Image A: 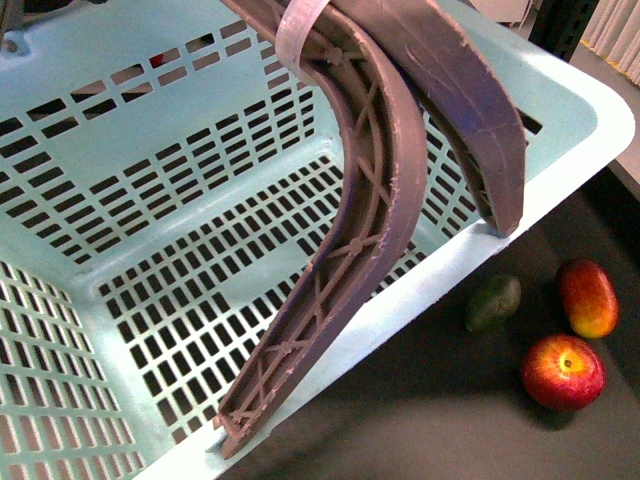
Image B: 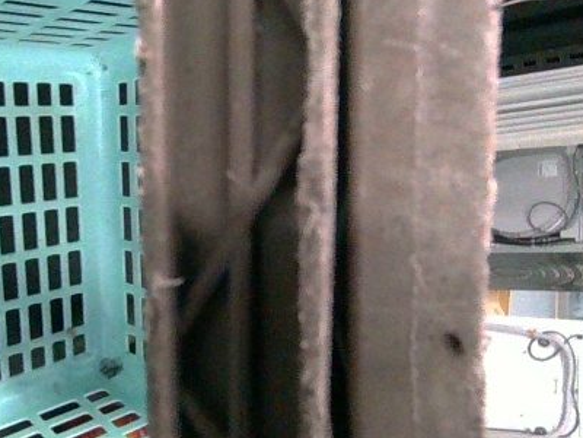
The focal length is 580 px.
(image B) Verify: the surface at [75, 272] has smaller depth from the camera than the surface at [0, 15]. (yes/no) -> No.
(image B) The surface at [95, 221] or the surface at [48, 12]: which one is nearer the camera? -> The surface at [48, 12].
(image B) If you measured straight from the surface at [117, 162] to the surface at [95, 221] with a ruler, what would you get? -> ~1.5 inches.
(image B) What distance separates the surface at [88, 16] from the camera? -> ~10.0 inches.
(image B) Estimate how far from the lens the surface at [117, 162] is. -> ~13.1 inches.
